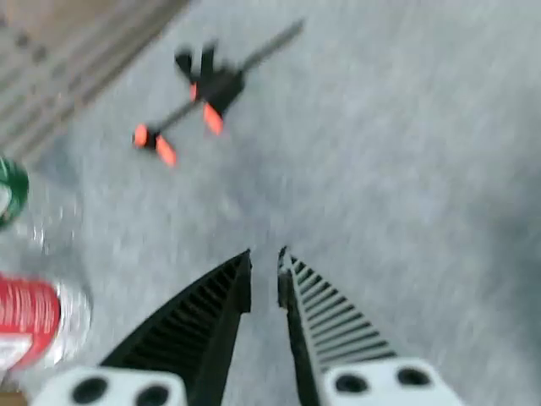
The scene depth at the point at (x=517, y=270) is 0.23 metres.
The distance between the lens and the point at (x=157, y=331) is 0.09 metres.
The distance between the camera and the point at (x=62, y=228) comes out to 0.32 metres.
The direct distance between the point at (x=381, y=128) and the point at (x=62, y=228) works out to 0.27 metres.
